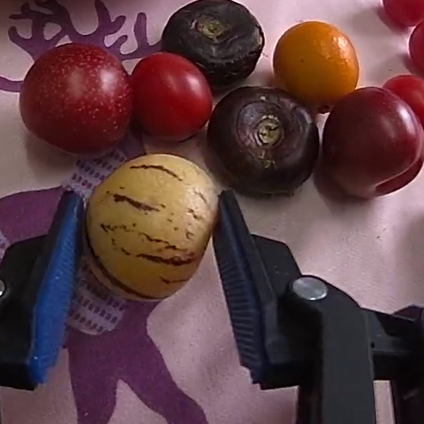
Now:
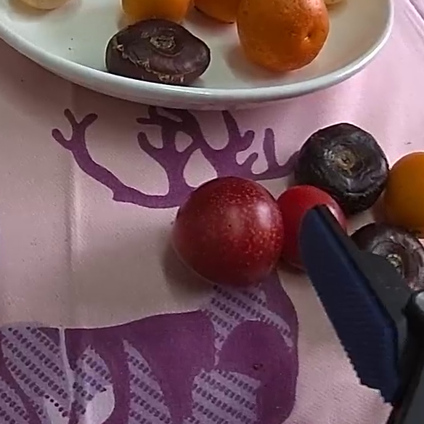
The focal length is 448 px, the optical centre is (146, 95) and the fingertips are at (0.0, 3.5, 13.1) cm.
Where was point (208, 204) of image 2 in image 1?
[46, 71]
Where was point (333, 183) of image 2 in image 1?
[196, 50]
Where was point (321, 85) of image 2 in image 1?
out of view
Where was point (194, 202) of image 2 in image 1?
[33, 71]
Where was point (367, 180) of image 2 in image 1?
[235, 46]
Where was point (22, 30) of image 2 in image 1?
out of view
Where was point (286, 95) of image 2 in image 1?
out of view
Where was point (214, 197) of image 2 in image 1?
[51, 64]
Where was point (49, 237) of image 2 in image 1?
out of view
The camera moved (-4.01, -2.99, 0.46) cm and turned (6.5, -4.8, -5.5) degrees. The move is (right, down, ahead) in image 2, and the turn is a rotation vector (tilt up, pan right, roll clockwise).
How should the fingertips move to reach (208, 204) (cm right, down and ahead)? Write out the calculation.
Same point in image 1: (46, 71)
Lens distortion: small
With the camera's turn undone = (46, 71) rotated by (-6.5, 4.8, 5.5) degrees = (85, 114)
Disparity in x = 85 - 208 = -123 px
Pixels from centre = 85 - 146 = -61 px
Depth = (focal length × move right - pixels from centre × move ahead) / disparity = (448 × (-4.01) - (-61) × 0.46) / (-123) = (-1796.48 - (-28.06)) / (-123) = -1768.42 / (-123) = 14.4 cm
Right of the camera = (x - centre x) × depth / focal length = (208 - 146) × 14.4 / 448 = 2.0 cm
Down from the camera = (y - centre y) × depth / focal length = (204 - 95) × 14.4 / 448 = 3.5 cm
From the fingertips = (right, down, depth) - fingertips = (2.0, 3.5, 14.4) - (0.0, 3.5, 13.1) = (2.0, 0.0, 1.3) cm
Is that point where the fingertips would close? maybe
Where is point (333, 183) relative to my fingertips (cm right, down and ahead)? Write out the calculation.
Same point in image 1: (196, 50)
Lens distortion: too large to triangulate
Estimated depth ≈ 16.3 cm
Right of the camera ≈ 7.4 cm
Down from the camera ≈ 3.5 cm
From the fingertips = (right, down, depth) - fingertips = (7.4, 3.5, 16.3) - (0.0, 3.5, 13.1) = (7.4, 0.0, 3.2) cm
Is that point where the fingertips would close? no
